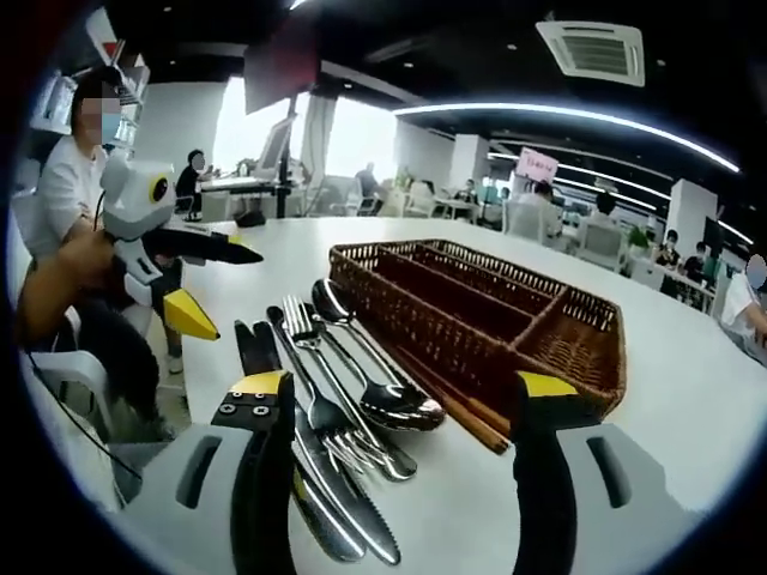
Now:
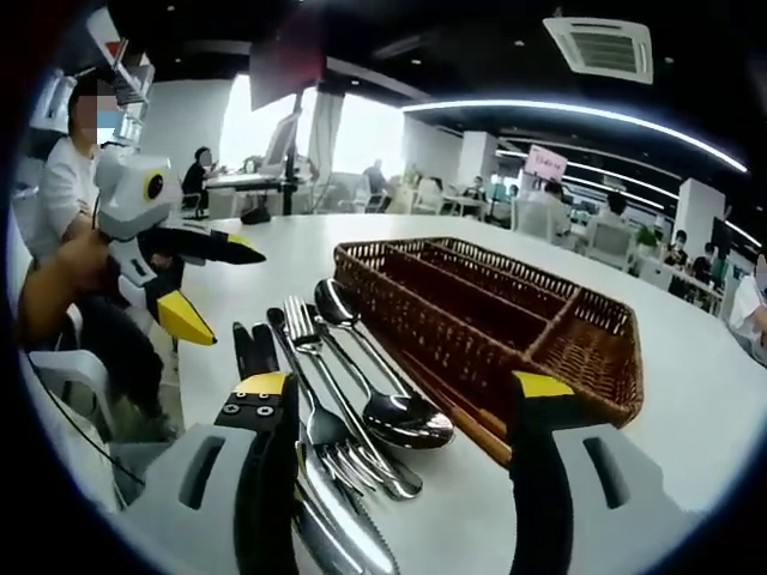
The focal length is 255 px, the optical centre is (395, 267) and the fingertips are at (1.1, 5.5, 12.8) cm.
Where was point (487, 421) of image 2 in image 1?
[475, 408]
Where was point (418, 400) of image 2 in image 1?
[412, 390]
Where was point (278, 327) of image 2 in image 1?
[278, 324]
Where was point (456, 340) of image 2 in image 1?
[445, 335]
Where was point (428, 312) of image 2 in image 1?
[419, 308]
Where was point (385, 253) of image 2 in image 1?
[378, 254]
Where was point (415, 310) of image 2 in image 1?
[407, 308]
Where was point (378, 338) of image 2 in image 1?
[373, 334]
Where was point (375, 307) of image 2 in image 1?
[369, 305]
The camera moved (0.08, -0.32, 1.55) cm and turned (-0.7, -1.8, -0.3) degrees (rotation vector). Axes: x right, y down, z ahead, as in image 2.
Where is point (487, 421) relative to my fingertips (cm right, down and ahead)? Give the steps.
Same point in image 1: (475, 408)
Lens distortion: too large to triangulate
Depth ≈ 14.2 cm
Right of the camera ≈ 6.2 cm
Down from the camera ≈ 10.5 cm
From the fingertips = (right, down, depth) − fingertips = (6.2, 10.5, 14.2) − (1.1, 5.5, 12.8) = (5.1, 5.0, 1.4) cm
If I closed now, would that point be between the fingertips? no
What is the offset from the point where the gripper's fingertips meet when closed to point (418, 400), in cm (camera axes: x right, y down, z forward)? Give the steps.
Same point in image 1: (412, 390)
Lens distortion: too large to triangulate
Depth ≈ 14.7 cm
Right of the camera ≈ 1.5 cm
Down from the camera ≈ 8.6 cm
From the fingertips = (right, down, depth) − fingertips = (1.5, 8.6, 14.7) − (1.1, 5.5, 12.8) = (0.4, 3.1, 1.9) cm
If I closed now, would that point be between the fingertips? no
